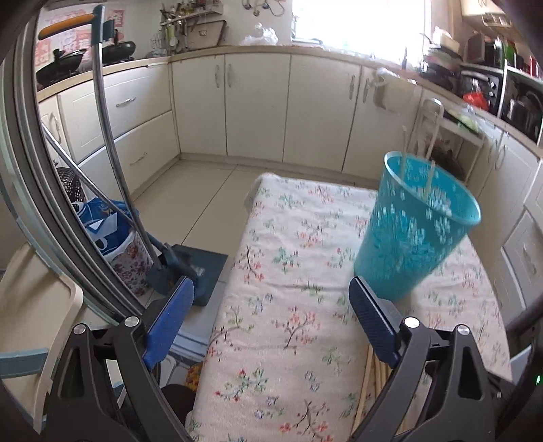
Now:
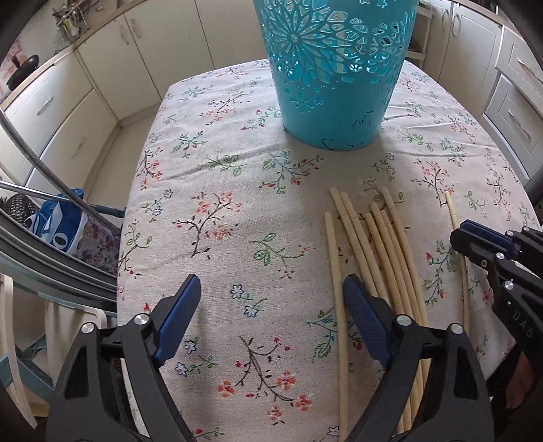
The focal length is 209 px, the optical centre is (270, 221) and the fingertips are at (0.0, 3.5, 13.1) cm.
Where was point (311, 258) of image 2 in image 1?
[353, 365]
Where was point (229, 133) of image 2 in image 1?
[316, 264]
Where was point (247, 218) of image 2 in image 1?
[323, 335]
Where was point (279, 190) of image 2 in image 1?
[344, 321]
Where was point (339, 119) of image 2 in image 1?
[393, 287]
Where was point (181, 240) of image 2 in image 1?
[277, 336]
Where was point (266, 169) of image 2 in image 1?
[339, 304]
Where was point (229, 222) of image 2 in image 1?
[312, 334]
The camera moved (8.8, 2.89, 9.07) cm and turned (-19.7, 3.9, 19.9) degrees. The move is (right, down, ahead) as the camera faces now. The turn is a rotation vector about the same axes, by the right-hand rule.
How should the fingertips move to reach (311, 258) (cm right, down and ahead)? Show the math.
Match in image 1: (353, 365)
Lens distortion: too large to triangulate
Depth by eye ≈ 13.0 cm
Right of the camera ≈ 2.7 cm
Down from the camera ≈ 2.4 cm
From the fingertips = (right, down, depth) − fingertips = (2.7, 2.4, 13.0) − (0.0, 3.5, 13.1) = (2.7, -1.1, -0.1) cm
Would the fingertips close on that exact spot? maybe
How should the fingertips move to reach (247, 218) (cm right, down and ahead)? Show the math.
Match in image 1: (323, 335)
Lens distortion: too large to triangulate
Depth by eye ≈ 14.7 cm
Right of the camera = (x − centre x) × depth ÷ focal length = (247 − 270) × 14.7 ÷ 209 = -1.6 cm
Down from the camera = (y − centre y) × depth ÷ focal length = (218 − 221) × 14.7 ÷ 209 = -0.2 cm
From the fingertips = (right, down, depth) − fingertips = (-1.6, -0.2, 14.7) − (0.0, 3.5, 13.1) = (-1.6, -3.7, 1.6) cm
Would the fingertips close on that exact spot? no
